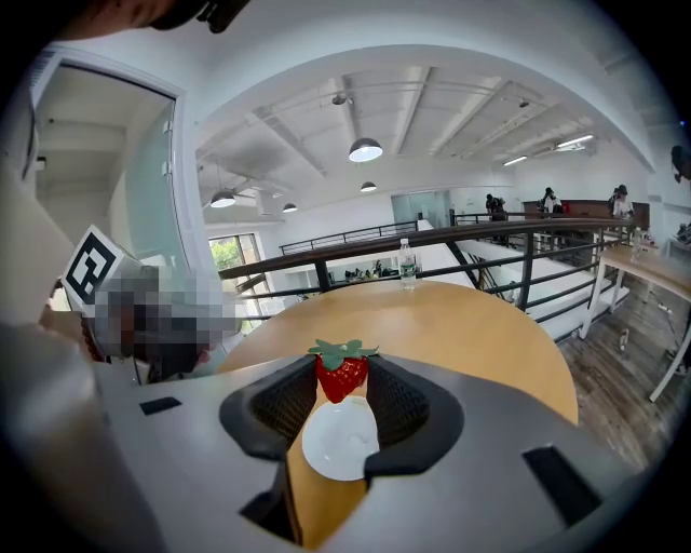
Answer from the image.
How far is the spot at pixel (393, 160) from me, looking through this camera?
474.6 cm
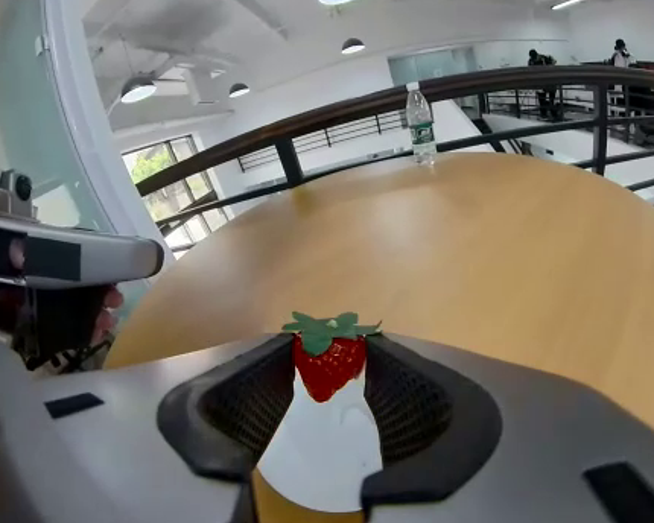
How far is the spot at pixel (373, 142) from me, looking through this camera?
498.6 cm
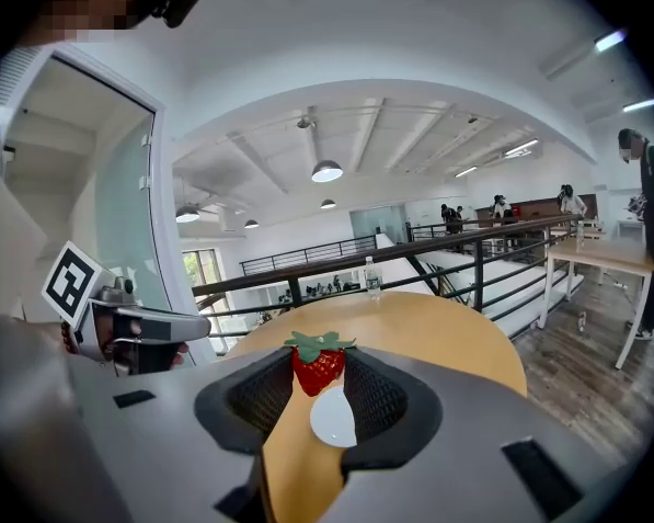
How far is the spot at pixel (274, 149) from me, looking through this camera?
329.2 cm
